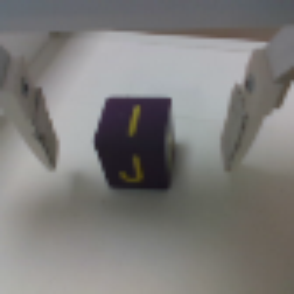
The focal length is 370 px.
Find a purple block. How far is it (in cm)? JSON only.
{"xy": [141, 138], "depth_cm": 15.6}
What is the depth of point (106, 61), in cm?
26.3
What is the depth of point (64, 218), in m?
0.18
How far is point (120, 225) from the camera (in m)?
0.17
